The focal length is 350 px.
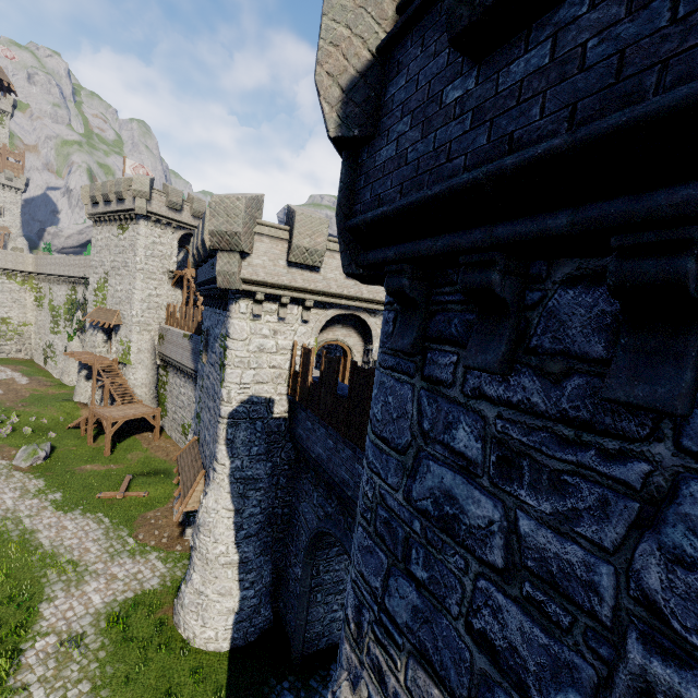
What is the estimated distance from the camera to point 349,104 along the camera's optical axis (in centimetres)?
363

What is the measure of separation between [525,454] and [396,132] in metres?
2.98

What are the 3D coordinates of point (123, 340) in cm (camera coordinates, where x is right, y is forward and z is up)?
(-2170, 3362, 79)

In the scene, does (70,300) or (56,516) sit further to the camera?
(70,300)

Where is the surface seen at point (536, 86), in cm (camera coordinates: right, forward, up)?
(108, 202, 152)

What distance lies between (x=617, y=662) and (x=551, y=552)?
0.54 m

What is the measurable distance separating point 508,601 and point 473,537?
0.44m

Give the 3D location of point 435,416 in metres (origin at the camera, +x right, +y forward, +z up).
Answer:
(0.80, 3.23, -0.62)

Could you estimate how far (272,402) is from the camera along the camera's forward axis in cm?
1428

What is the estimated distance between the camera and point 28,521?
19422mm

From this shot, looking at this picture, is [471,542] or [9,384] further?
[9,384]

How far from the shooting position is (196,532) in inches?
557

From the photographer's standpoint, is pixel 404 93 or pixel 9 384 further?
pixel 9 384

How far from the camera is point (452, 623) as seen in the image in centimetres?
290

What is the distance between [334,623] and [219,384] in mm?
10819

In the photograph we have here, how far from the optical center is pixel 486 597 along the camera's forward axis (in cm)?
263

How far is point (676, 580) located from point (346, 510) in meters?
10.3

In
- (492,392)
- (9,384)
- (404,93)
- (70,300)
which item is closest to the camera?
(492,392)

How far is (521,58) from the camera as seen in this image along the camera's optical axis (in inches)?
83.3

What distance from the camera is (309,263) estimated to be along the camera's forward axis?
44.0 ft

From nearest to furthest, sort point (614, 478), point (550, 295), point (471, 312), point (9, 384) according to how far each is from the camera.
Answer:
point (614, 478) → point (550, 295) → point (471, 312) → point (9, 384)

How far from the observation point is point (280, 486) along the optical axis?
589 inches

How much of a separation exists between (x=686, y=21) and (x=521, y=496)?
8.49 feet
